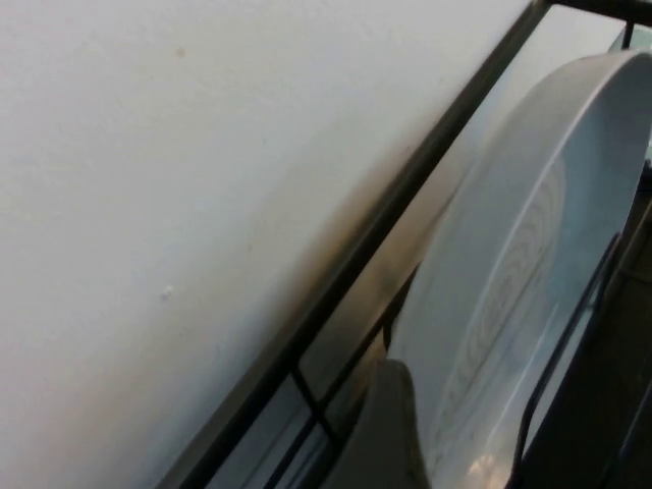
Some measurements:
depth order the surface at (348, 402) vs the surface at (384, 399) - farther	surface at (348, 402)
the surface at (386, 424) camera range (m)	0.09
sensor-to-surface at (2, 355) distance (m)	0.11
